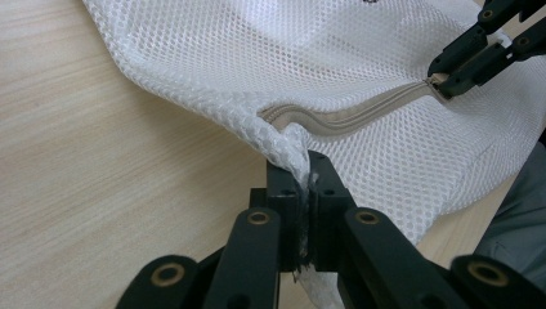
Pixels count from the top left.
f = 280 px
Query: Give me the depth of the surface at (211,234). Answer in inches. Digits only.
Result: 5.3
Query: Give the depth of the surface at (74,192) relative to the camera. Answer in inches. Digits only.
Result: 5.0
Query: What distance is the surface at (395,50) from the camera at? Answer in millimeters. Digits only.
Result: 214
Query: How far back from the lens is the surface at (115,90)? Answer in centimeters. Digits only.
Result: 15.7
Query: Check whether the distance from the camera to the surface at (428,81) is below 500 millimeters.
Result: yes
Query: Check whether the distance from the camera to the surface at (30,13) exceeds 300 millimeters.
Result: no
